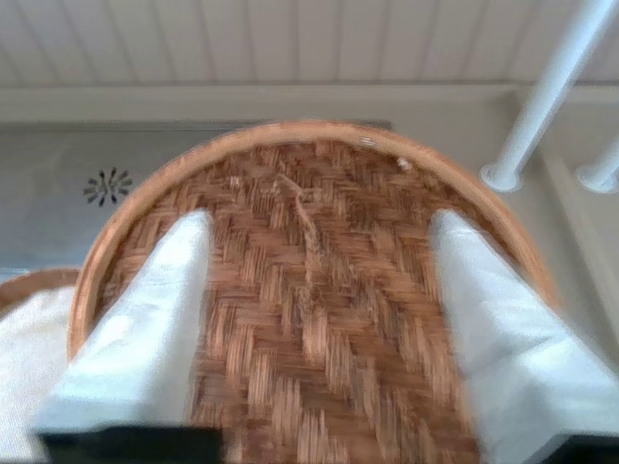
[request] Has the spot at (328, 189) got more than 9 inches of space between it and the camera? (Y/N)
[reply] Y
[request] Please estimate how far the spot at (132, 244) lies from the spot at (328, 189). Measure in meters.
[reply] About 0.141 meters
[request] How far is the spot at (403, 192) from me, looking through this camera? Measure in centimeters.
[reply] About 30.1 centimeters
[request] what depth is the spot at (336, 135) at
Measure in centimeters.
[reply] About 32.7 centimeters
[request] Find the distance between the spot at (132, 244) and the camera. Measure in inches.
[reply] About 10.8 inches
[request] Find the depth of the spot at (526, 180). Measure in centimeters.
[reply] About 69.6 centimeters
